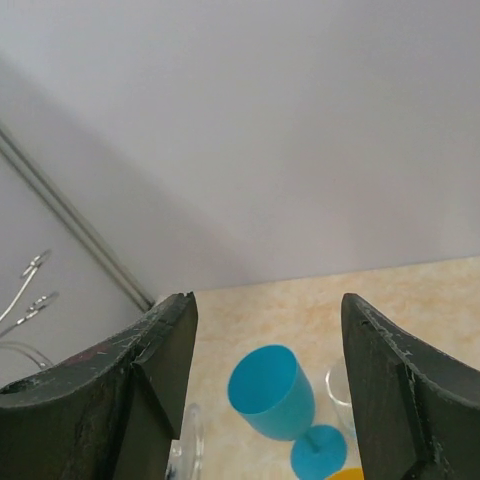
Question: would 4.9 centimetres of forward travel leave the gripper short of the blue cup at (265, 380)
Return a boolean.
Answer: True

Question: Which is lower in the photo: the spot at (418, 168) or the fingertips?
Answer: The fingertips

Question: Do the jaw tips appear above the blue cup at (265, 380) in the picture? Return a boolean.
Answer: True

